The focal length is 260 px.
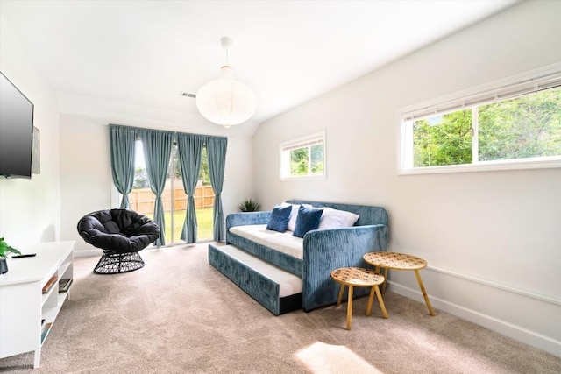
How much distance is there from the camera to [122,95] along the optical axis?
416cm

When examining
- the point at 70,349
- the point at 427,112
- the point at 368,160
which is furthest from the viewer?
the point at 368,160

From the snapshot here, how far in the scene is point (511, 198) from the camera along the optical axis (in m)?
2.07

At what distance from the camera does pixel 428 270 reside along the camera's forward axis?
2.63m

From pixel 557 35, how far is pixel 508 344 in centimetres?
228

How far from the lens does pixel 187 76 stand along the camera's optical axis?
3.42 m

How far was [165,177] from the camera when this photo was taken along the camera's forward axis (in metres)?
5.05

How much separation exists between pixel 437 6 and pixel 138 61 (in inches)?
119

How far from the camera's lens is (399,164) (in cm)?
292

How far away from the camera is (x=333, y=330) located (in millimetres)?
2131

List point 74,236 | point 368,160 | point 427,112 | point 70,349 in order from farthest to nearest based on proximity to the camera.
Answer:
1. point 74,236
2. point 368,160
3. point 427,112
4. point 70,349

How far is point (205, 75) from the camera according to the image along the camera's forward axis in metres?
3.38

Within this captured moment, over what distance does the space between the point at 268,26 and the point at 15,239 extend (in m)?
3.09

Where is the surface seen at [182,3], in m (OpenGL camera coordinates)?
(-0.76, 1.43, -2.04)

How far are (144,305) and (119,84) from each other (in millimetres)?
2988

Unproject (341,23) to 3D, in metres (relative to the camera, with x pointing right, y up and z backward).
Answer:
(0.53, 1.44, -2.29)

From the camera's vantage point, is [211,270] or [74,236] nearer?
[211,270]

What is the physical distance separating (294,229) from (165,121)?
3.48 m

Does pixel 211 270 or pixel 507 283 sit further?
pixel 211 270

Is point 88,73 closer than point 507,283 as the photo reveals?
No

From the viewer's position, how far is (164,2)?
2018mm

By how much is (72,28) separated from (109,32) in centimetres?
30

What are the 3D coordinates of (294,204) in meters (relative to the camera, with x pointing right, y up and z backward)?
(0.23, -0.30, -4.40)
